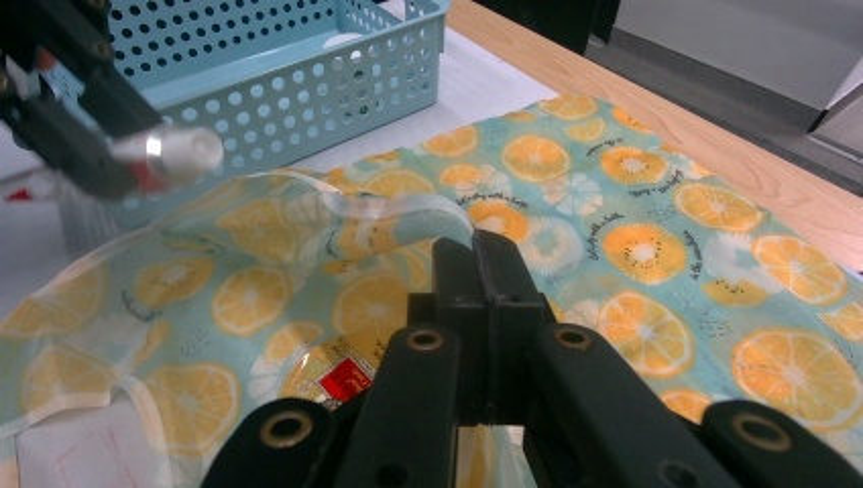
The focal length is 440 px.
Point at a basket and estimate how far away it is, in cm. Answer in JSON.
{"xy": [228, 64], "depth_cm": 45.5}
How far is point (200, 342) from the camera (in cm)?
24.9
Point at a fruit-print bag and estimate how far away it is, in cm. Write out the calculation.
Location: (666, 265)
Edges: (34, 298), (850, 278)
Span in pixels = sqrt((850 - 34)^2 + (298 - 278)^2) = 816 px
Actual span ≈ 46.6 cm
Depth = focal length * actual span / span in pixels = 440 * 46.6 / 816 = 25.1 cm
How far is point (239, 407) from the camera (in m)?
0.225
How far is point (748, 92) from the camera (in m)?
1.407
